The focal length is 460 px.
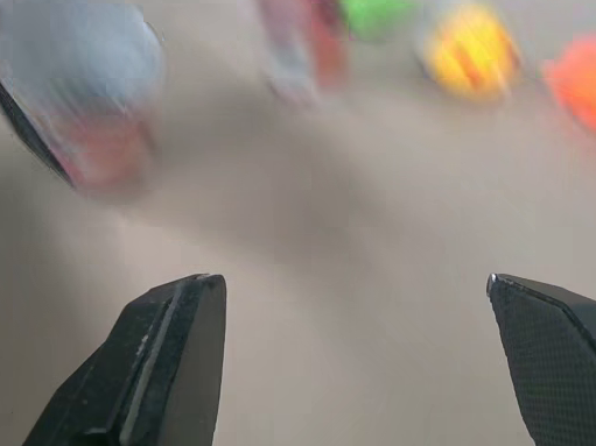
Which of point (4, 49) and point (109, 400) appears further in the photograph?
point (4, 49)

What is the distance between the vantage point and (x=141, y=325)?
6.9 centimetres

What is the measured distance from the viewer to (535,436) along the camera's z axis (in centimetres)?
8.0

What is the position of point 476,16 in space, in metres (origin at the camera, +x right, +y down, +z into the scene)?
(0.139, -0.160, 0.359)

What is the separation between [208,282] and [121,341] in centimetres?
2.2

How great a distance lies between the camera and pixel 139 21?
220 mm

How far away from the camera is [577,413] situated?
66mm

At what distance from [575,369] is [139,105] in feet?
0.679

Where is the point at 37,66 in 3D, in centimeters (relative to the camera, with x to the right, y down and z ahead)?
(-11.3, -6.8, 20.6)

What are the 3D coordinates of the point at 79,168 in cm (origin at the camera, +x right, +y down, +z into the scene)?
(-12.5, -3.1, 26.8)

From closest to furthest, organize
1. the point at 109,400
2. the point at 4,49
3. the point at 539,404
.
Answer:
the point at 109,400 → the point at 539,404 → the point at 4,49

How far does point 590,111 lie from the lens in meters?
0.330

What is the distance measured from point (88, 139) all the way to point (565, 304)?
22.5 centimetres

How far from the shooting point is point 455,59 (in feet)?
1.181

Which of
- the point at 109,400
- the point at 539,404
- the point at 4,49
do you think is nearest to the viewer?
the point at 109,400

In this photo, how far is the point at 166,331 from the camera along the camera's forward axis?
6.9 cm

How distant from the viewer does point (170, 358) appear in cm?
6.5

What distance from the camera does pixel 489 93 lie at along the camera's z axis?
34.5cm

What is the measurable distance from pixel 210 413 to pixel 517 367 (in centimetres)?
6.0

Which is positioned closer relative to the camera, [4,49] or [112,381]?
[112,381]

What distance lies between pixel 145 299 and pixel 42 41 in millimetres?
183
